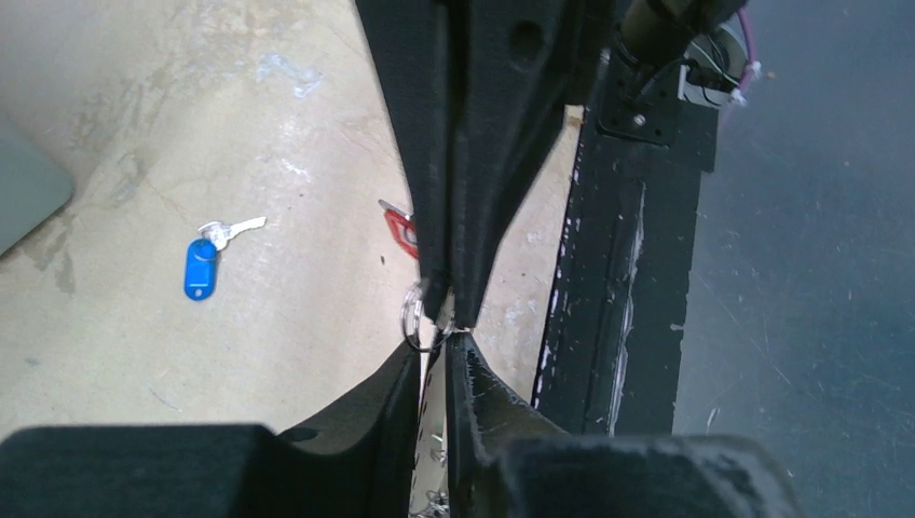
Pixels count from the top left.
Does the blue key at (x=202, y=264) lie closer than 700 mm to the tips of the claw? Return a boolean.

True

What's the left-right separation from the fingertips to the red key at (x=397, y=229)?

Left 47 mm.

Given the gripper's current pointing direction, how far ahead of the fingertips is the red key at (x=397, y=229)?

198 mm.

